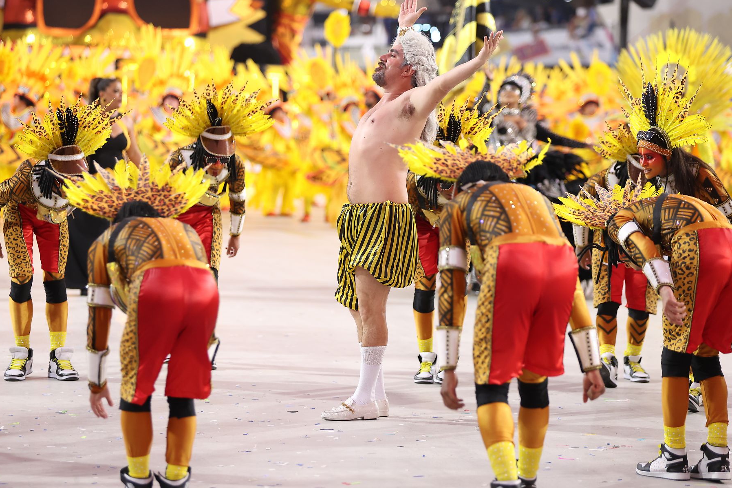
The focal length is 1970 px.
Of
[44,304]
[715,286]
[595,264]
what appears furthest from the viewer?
[44,304]

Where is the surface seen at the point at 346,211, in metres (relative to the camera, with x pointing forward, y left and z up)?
(8.16, 0.08, 0.14)

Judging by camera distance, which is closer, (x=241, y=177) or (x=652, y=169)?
(x=652, y=169)

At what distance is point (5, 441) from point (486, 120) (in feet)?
10.2

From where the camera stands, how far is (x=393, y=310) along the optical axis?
14290mm

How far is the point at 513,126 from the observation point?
45.8 feet

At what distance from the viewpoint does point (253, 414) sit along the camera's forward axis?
27.0 ft

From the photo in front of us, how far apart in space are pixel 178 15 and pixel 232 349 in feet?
87.4

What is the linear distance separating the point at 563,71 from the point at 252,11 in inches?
285

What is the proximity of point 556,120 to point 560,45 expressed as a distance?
15.6 metres

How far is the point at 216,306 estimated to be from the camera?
18.4 ft

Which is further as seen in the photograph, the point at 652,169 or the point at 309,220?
the point at 309,220

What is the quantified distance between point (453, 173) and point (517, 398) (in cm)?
316

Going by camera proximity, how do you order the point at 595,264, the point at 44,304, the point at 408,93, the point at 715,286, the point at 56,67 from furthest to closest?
1. the point at 56,67
2. the point at 44,304
3. the point at 595,264
4. the point at 408,93
5. the point at 715,286

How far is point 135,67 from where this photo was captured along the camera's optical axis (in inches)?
1104

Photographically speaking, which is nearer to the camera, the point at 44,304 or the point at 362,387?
the point at 362,387

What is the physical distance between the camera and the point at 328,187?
26.8 metres

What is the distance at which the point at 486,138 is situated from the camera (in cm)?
759

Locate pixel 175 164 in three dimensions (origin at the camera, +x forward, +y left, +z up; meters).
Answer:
(10.00, 0.97, 0.40)

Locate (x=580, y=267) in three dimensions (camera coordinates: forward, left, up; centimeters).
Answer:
(1016, -111, -12)

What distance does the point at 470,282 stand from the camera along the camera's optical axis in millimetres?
15493

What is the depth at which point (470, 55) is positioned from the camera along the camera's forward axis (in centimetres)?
1485

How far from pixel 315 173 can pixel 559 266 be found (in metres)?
20.8
